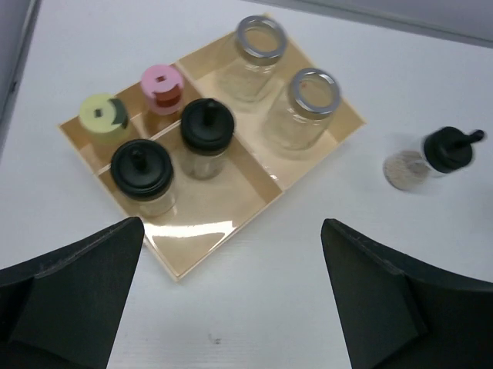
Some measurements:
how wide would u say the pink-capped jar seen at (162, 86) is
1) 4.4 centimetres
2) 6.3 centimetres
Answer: 1) 4.4 centimetres
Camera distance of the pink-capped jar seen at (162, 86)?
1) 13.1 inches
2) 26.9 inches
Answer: 1) 13.1 inches
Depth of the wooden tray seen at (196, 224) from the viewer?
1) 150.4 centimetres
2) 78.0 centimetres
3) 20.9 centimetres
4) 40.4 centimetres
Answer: 4) 40.4 centimetres
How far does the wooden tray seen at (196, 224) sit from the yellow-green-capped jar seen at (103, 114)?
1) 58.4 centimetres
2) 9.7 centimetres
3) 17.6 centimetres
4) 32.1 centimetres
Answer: 3) 17.6 centimetres
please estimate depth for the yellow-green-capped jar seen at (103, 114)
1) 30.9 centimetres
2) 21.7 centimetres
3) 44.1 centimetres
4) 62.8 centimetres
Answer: 1) 30.9 centimetres
